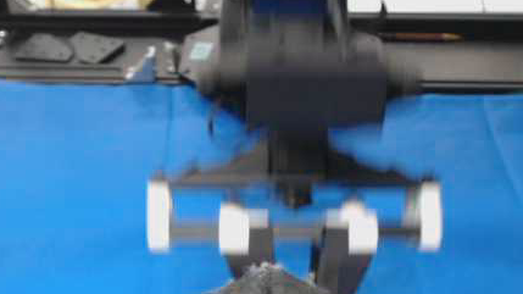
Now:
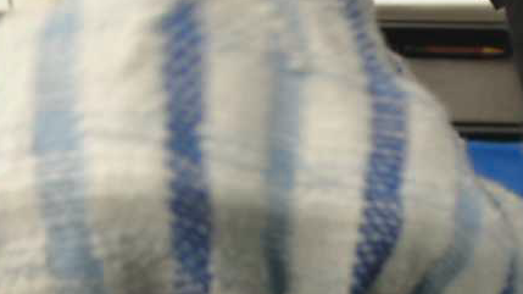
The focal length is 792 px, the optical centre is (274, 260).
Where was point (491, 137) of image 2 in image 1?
[448, 92]
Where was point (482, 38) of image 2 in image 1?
[444, 25]
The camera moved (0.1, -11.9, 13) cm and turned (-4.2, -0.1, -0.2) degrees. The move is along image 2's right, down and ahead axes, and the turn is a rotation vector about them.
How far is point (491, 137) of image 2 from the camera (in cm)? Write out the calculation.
Same point in image 1: (448, 92)
Lens distortion: small
Without the rotation = (448, 92) rotated by (4.2, 0.1, 0.2) degrees = (453, 31)
Disparity in y = 31 - 137 = -106 px
Pixels from centre = 31 - 260 = -229 px
Depth = (focal length * move down - pixels from centre * move ahead) / disparity = (792 * (-11.9) - (-229) * 13) / (-106) = (-9424.8 - (-2977)) / (-106) = -6447.8 / (-106) = 60.8 cm
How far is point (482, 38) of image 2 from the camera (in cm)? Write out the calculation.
Same point in image 1: (444, 25)
Lens distortion: small
Without the rotation = (444, 25) rotated by (4.2, 0.1, 0.2) degrees = (451, -39)
Disparity in y = -39 - 38 = -77 px
Pixels from centre = -39 - 260 = -299 px
Depth = (focal length * move down - pixels from centre * move ahead) / disparity = (792 * (-11.9) - (-299) * 13) / (-77) = (-9424.8 - (-3887)) / (-77) = -5537.8 / (-77) = 71.9 cm
